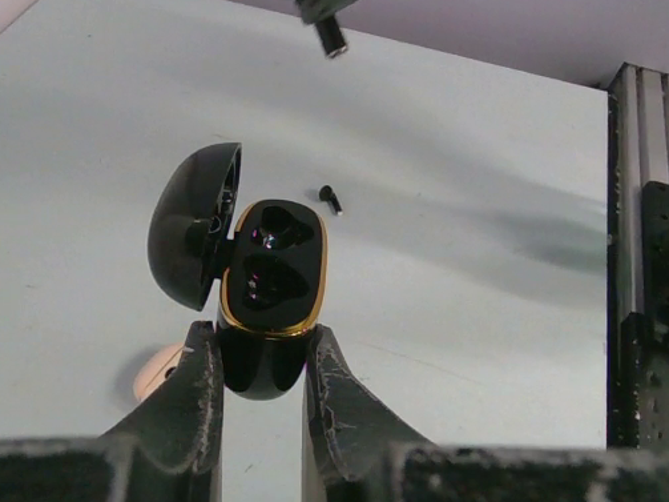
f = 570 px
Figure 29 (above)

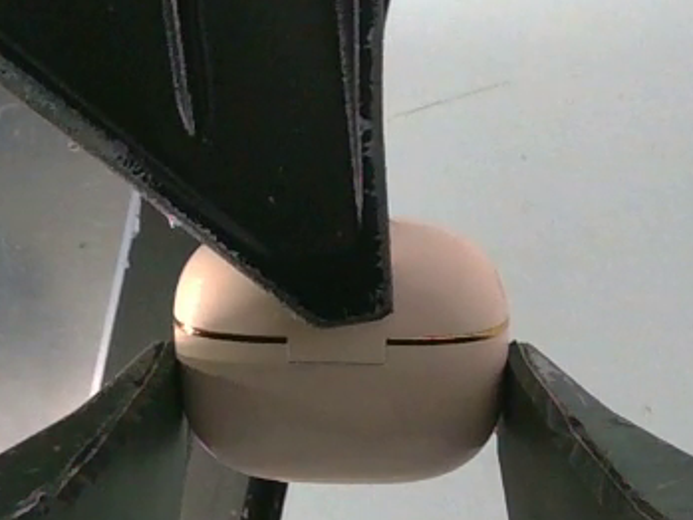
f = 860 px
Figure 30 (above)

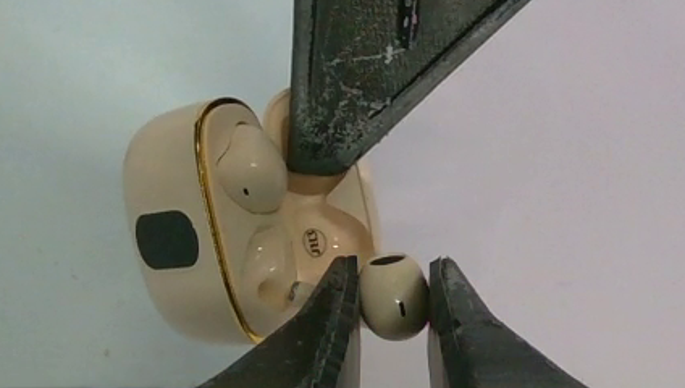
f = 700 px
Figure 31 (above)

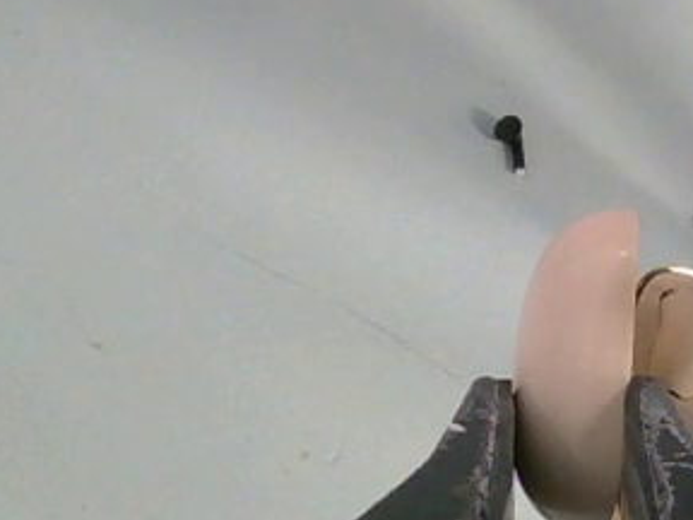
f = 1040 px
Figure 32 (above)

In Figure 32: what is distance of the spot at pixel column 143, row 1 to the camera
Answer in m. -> 0.516 m
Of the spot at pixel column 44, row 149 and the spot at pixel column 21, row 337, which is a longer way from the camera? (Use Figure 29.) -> the spot at pixel column 44, row 149
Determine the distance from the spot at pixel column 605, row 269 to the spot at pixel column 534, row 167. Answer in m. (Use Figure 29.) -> 0.132 m
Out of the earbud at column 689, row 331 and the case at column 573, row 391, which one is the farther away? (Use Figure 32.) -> the earbud
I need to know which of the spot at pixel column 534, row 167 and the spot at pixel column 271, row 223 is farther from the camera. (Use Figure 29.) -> the spot at pixel column 534, row 167
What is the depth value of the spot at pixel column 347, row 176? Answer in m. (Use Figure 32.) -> 0.508 m
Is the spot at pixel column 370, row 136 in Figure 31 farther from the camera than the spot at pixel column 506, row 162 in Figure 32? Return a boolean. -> false
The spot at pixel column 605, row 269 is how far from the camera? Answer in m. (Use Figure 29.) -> 0.544 m
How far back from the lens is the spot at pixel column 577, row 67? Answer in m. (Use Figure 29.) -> 0.765 m
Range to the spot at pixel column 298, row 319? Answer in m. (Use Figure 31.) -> 0.106 m
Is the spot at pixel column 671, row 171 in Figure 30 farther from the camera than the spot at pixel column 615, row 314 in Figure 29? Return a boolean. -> false
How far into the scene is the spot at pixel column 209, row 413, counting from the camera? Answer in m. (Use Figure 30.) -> 0.132 m
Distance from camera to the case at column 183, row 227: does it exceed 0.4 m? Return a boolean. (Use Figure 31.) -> false
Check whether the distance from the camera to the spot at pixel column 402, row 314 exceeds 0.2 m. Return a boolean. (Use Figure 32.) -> true
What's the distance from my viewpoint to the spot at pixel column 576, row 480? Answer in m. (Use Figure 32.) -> 0.136 m
